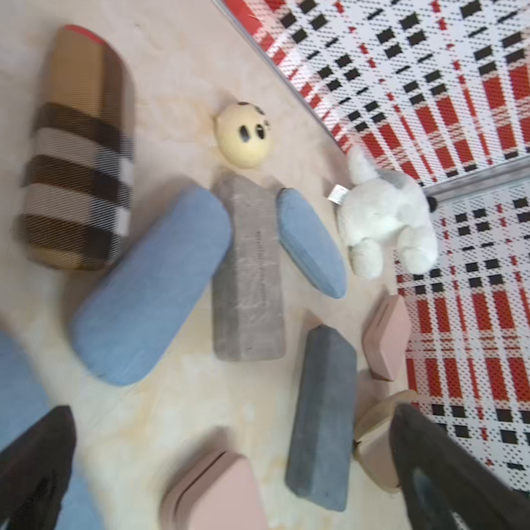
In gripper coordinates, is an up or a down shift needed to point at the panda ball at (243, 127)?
It's up.
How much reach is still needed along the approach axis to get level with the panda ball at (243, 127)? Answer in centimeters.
28.3 centimeters along the approach axis.
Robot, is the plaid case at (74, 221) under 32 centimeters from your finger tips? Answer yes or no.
yes
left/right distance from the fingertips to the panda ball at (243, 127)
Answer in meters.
Should be 0.014 meters right.
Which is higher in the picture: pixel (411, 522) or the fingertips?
In the picture, the fingertips appear higher than pixel (411, 522).
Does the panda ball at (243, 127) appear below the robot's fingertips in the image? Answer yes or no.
No.
